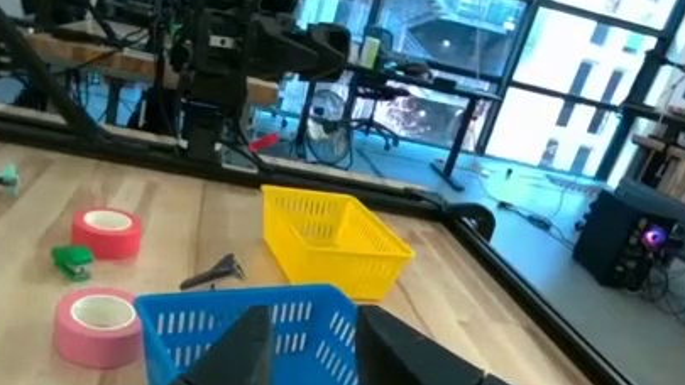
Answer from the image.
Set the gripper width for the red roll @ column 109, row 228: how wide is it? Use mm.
60

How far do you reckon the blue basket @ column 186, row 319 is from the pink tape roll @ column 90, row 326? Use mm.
62

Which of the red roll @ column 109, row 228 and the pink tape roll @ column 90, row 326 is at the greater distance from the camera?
red roll

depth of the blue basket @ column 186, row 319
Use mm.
355

